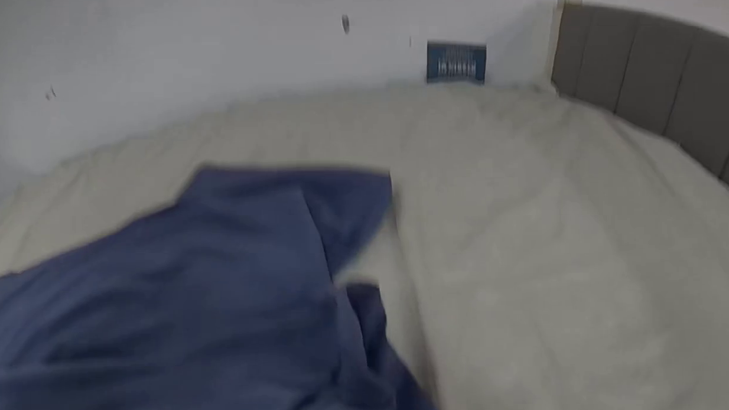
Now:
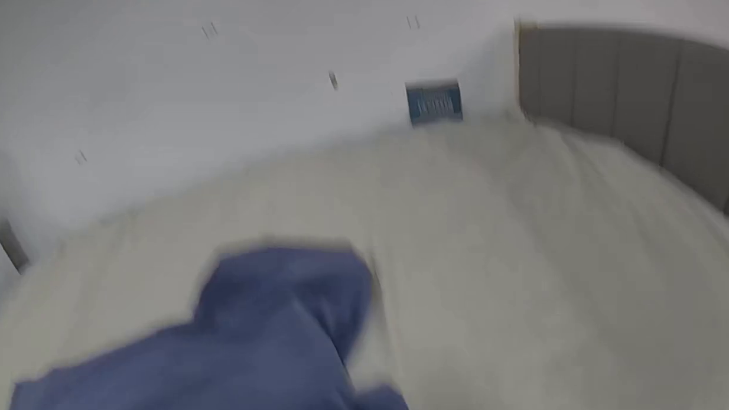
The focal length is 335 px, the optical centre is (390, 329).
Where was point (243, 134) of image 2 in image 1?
[233, 73]
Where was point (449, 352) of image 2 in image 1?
[516, 406]
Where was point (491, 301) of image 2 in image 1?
[567, 325]
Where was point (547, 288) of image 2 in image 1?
[632, 314]
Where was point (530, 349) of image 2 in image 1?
[621, 406]
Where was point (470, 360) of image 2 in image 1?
out of view
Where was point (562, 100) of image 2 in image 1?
[606, 84]
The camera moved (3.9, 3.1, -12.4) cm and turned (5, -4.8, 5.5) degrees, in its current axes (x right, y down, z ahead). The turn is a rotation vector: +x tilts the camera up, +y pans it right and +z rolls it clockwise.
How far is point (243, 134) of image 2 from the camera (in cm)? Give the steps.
Match in image 1: (233, 73)
Lens distortion: too large to triangulate
Depth ≈ 89.5 cm
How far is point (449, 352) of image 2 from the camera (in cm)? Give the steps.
Match in image 1: (516, 406)
Lens distortion: too large to triangulate
Depth ≈ 29.4 cm
